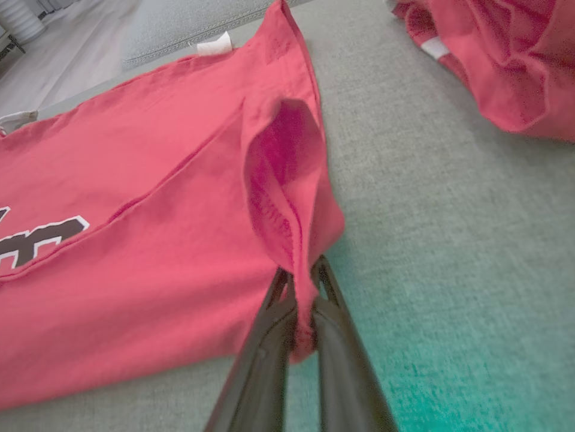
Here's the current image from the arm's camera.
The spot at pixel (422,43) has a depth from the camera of 175 mm.
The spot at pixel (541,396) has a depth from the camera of 77 mm.
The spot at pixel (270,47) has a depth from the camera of 214 mm.
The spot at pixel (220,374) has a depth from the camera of 106 mm.
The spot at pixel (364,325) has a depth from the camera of 101 mm.
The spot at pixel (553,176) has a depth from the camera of 112 mm.
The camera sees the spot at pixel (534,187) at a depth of 112 mm.
